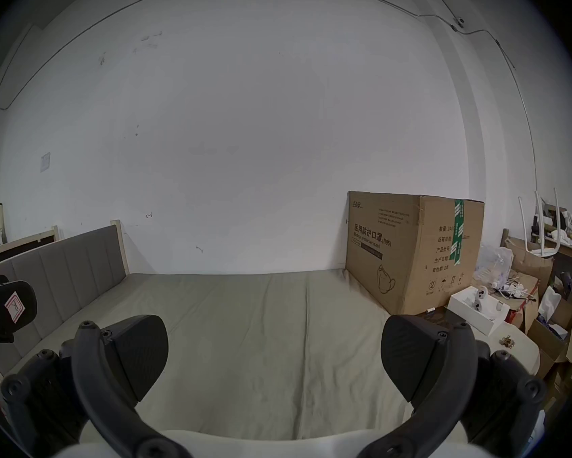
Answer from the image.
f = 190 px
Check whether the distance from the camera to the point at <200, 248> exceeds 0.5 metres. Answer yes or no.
Yes

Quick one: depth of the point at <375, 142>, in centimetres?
110 centimetres

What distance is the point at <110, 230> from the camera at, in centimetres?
86 centimetres

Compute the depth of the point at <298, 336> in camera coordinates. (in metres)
0.60 metres

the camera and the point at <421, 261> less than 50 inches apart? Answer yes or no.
Yes

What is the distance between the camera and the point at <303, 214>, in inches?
45 inches

